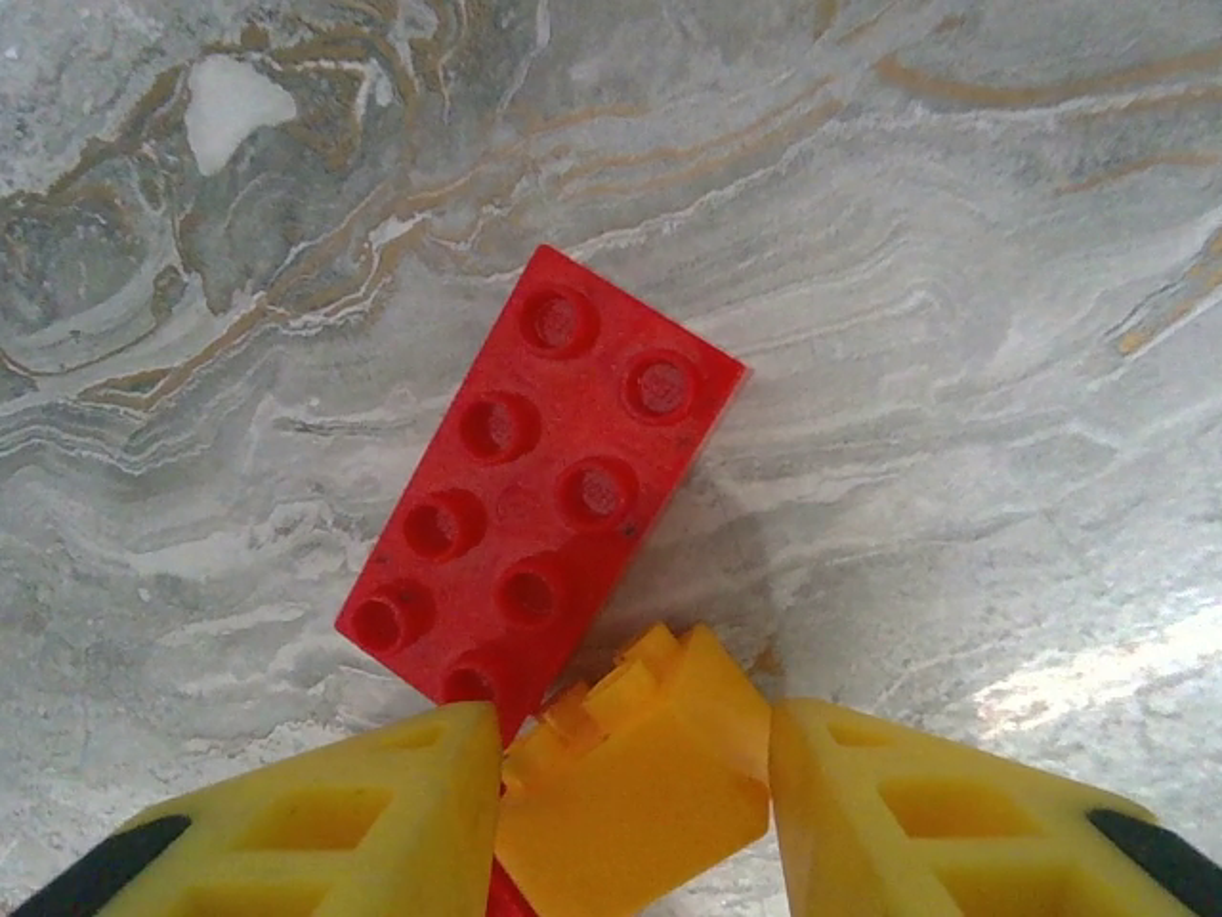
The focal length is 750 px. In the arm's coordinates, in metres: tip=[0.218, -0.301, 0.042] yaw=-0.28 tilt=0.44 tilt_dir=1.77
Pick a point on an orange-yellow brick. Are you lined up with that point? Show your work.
Orange-yellow brick: pixel (646, 784)
Spot straight below the gripper: (635, 731)
Error right in the picture ≈ 0.001 m
Error up in the picture ≈ -0.008 m
Picture right, in the arm's axes = (cos(yaw), sin(yaw)) = (cos(-0.28), sin(-0.28)) = (0.961, -0.276)
Picture up, in the arm's axes = (-sin(yaw), cos(yaw)) = (0.276, 0.961)
Move = error right · picture right + error up · picture up = 0.001 · (0.961, -0.276) + (-0.008) · (0.276, 0.961) = (-0.001, -0.008) m
Goal = tip + move = (0.218, -0.301) + (-0.001, -0.008) = (0.217, -0.309) m
Length of the move = √((-0.001)² + (-0.008)²) = 0.008 m
Lined up (within 0.02 m)? 0.008 < 0.02, so yes
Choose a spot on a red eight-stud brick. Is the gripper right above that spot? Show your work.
Red eight-stud brick: pixel (545, 488)
Spot straight below the gripper: (635, 731)
Error right in the picture ≈ -0.013 m
Error up in the picture ≈ 0.031 m
Picture right, in the arm's axes = (cos(yaw), sin(yaw)) = (cos(-0.28), sin(-0.28)) = (0.961, -0.276)
Picture up, in the arm's axes = (-sin(yaw), cos(yaw)) = (0.276, 0.961)
Move = error right · picture right + error up · picture up = -0.013 · (0.961, -0.276) + 0.031 · (0.276, 0.961) = (-0.004, 0.033) m
Goal = tip + move = (0.218, -0.301) + (-0.004, 0.033) = (0.214, -0.268) m
Length of the move = √((-0.004)² + 0.033²) = 0.033 m
Lined up (within 0.02 m)? 0.033 ≥ 0.02, so no
